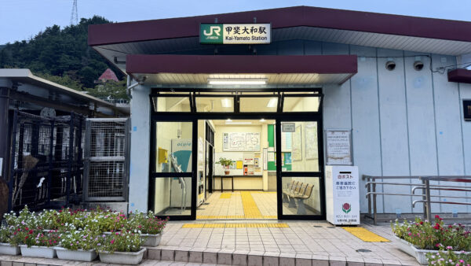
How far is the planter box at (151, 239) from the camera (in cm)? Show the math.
Edges: (140, 235), (161, 235)
True size ≈ 31.6 cm
Apparent size = 161 - 140 = 21 px
Focal length ≈ 310 px
Depth = focal length × true size / apparent size = 310 × 31.6 / 21 = 466.5 cm
